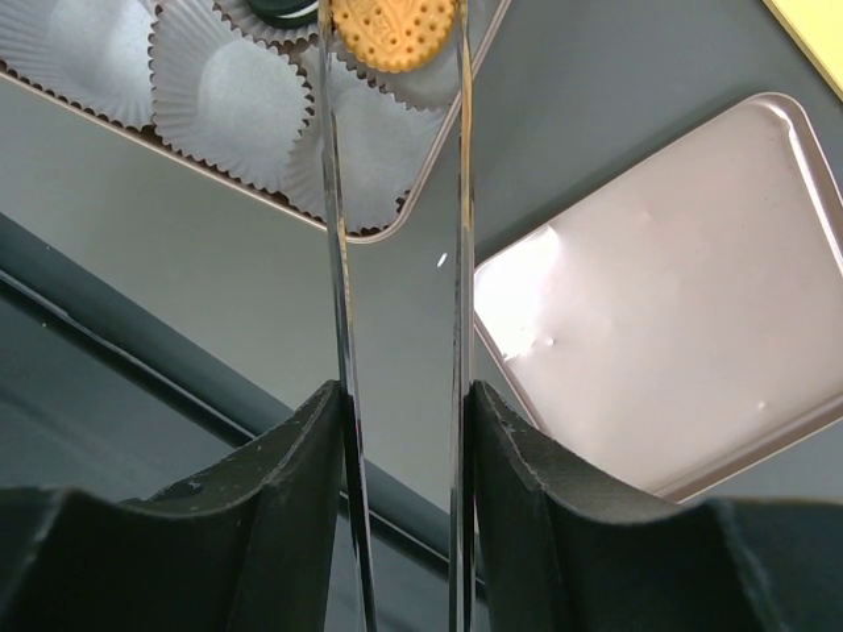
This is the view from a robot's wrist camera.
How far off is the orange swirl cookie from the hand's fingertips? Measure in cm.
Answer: The distance from the fingertips to the orange swirl cookie is 15.2 cm.
